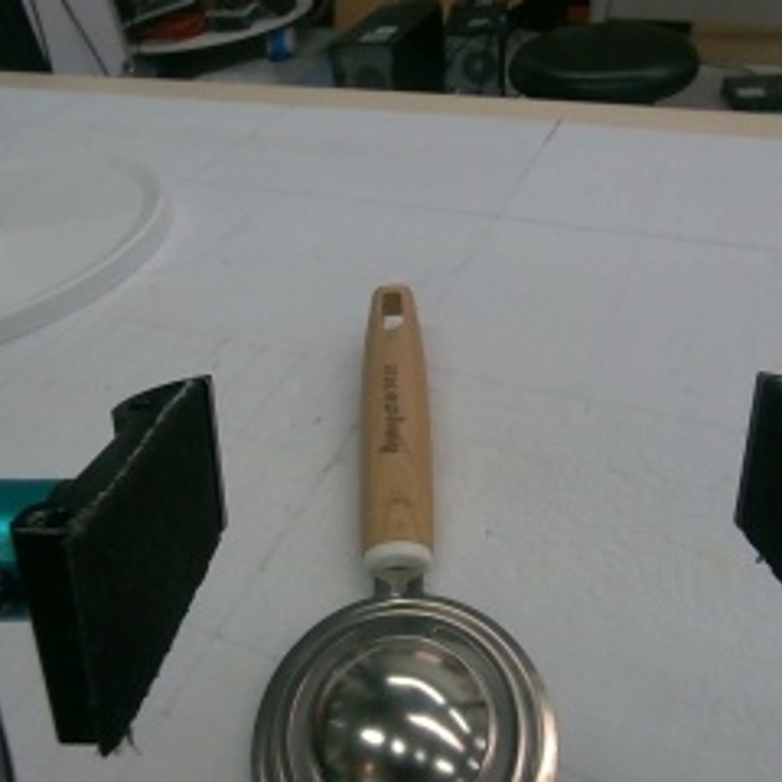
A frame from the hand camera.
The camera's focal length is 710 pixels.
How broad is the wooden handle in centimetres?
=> ~2 cm
